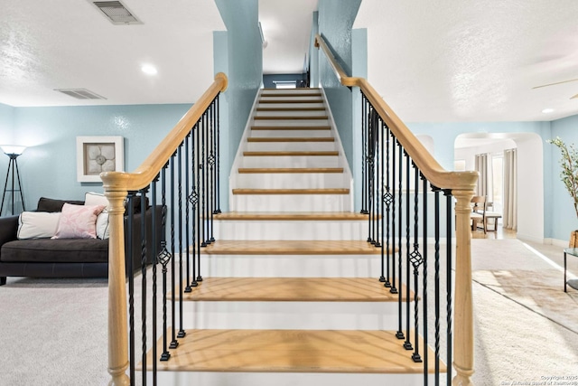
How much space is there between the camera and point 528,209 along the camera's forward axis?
648cm

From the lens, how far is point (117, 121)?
16.5 ft

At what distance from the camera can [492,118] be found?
19.5 ft

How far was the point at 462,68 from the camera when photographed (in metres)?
3.35

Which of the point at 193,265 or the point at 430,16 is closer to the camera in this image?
the point at 193,265

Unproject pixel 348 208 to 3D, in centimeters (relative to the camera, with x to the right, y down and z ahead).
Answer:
(47, 12, 256)

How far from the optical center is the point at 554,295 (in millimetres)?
3246

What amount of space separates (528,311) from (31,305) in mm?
4444

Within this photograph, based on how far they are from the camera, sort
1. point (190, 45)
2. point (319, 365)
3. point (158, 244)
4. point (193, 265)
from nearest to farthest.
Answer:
point (319, 365) → point (193, 265) → point (190, 45) → point (158, 244)

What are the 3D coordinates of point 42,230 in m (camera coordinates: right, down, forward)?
(-2.87, 0.44, 3.78)

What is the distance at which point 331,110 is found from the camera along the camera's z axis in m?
3.72

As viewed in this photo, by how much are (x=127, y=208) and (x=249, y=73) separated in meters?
2.85

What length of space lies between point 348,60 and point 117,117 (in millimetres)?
3904

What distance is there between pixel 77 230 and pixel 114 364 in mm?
3312

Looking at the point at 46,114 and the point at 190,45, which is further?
the point at 46,114

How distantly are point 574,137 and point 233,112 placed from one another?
6.11m

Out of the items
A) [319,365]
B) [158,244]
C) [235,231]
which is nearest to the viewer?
[319,365]

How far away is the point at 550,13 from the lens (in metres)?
2.21

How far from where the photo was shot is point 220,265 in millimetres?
1932

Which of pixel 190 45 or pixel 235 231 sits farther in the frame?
pixel 190 45

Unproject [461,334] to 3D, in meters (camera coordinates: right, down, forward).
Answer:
(0.54, 0.44, 1.02)

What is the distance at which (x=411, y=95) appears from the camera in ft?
14.8

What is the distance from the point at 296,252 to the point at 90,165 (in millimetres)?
4439
